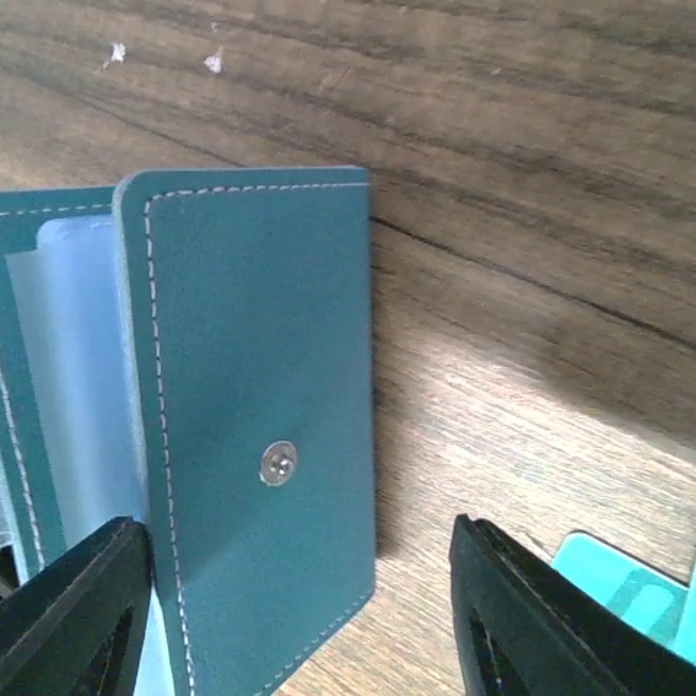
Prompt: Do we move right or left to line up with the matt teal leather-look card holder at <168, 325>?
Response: left

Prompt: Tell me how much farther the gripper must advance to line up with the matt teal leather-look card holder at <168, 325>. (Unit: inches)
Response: approximately 0.3 in

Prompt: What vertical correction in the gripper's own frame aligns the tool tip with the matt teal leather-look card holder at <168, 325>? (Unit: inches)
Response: 1.5 in up

